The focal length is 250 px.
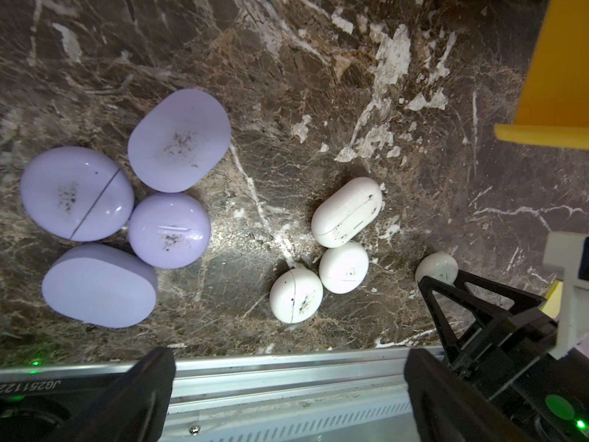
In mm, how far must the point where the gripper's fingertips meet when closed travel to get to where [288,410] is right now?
250

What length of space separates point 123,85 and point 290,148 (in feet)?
0.35

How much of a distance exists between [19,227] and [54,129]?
5.8cm

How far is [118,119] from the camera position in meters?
0.14

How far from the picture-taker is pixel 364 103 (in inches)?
7.71

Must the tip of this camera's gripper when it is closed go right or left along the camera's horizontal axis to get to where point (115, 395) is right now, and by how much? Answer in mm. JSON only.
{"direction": "left", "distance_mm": 47}

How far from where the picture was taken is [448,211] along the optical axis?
0.923 ft

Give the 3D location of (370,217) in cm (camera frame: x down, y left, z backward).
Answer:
(-0.2, -6.3, -20.8)

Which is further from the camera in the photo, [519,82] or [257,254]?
[519,82]

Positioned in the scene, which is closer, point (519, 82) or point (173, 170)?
point (173, 170)

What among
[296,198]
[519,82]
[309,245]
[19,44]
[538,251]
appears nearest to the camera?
[19,44]

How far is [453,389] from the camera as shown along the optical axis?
0.07m

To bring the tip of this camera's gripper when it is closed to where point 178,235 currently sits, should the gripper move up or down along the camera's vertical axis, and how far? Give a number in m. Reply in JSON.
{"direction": "up", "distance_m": 0.042}

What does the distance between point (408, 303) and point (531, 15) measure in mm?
295

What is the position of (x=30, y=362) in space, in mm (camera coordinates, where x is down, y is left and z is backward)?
(91, 183, -166)

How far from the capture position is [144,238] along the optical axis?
14.8cm

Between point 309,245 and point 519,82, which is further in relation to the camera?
point 519,82

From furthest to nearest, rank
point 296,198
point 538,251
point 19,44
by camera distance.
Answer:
1. point 538,251
2. point 296,198
3. point 19,44

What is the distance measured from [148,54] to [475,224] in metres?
0.36

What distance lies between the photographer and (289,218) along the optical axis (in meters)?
0.20

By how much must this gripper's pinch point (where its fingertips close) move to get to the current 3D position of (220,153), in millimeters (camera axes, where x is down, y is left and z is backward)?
(-87, 41, -48)

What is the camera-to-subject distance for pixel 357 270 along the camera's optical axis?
22.8 cm

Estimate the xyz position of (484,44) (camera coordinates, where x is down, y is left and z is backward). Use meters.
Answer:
(-0.145, -0.167, -0.221)

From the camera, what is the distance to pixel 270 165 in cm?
18.4

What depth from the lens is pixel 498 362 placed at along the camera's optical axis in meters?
0.20

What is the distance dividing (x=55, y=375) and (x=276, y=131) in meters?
0.23

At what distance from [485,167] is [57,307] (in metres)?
0.39
